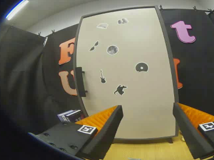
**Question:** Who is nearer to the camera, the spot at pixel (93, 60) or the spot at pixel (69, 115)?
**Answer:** the spot at pixel (93, 60)

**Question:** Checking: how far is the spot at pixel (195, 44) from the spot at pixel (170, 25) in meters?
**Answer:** 0.280m

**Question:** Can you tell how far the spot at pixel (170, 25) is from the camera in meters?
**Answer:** 0.660m

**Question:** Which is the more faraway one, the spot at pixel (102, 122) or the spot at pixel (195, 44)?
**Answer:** the spot at pixel (195, 44)

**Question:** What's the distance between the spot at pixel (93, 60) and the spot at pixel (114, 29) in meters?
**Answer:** 0.168m

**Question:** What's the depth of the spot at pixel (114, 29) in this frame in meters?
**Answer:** 0.402m

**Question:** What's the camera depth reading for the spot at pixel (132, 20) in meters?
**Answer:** 0.378m

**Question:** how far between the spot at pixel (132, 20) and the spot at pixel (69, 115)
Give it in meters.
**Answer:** 0.718m

